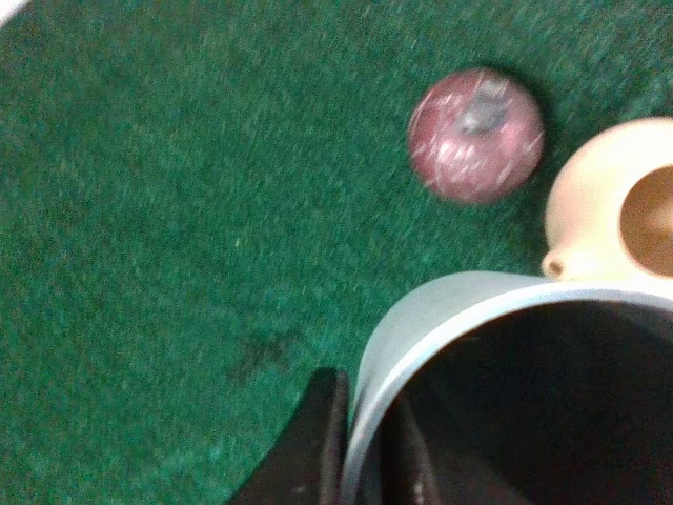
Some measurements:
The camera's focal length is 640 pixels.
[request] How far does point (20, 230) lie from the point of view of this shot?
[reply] 34.2 centimeters from the camera.
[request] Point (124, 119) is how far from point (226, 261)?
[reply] Straight line: 8.9 centimeters.
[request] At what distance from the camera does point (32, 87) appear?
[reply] About 33.5 centimeters.
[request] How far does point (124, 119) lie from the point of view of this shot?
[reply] Somewhere near 33.2 centimeters.
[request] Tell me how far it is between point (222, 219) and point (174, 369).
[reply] Approximately 8.5 centimeters.
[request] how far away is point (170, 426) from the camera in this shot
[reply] Point (170, 426) sits about 34.5 centimeters away.
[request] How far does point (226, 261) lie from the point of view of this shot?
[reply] Roughly 33.4 centimeters from the viewpoint.
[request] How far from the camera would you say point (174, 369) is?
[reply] Somewhere near 34.2 centimeters.
